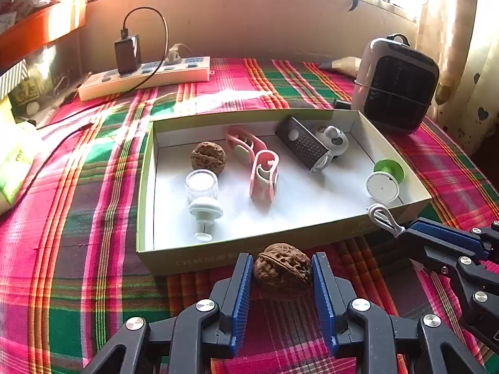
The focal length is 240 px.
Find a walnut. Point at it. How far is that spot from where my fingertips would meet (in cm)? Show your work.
Where the fingertips would meet: pixel (280, 261), depth ≈ 13.1 cm
Walnut: pixel (282, 270), depth ≈ 10.5 cm
Ahead = object depth - fingertip depth = 10.5 - 13.1 = -2.6 cm
Right of the fingertips ≈ 0.1 cm
Down from the fingertips ≈ -0.2 cm
Total distance = √(ahead² + right² + down²) = √((-2.6)² + 0.1² + (-0.2)²) = 2.6 cm
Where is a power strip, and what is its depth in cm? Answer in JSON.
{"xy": [194, 69], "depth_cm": 33.3}
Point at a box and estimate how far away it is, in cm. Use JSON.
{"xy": [314, 209], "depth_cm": 20.5}
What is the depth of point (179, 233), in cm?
16.9
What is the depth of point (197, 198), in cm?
17.9
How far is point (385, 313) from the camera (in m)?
0.07
